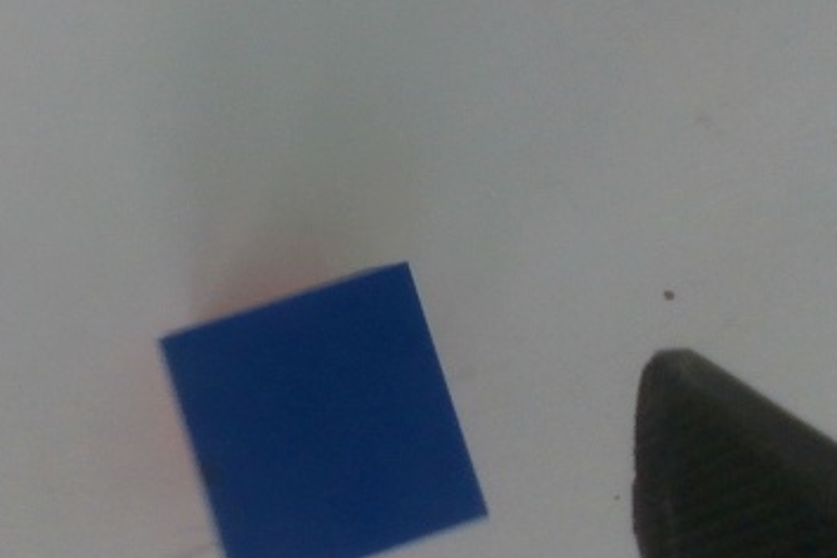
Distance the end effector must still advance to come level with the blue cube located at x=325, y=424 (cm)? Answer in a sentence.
For the fingertips to be even with the blue cube located at x=325, y=424, the arm must advance 10.0 centimetres.
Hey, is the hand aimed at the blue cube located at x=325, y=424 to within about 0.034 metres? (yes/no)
No
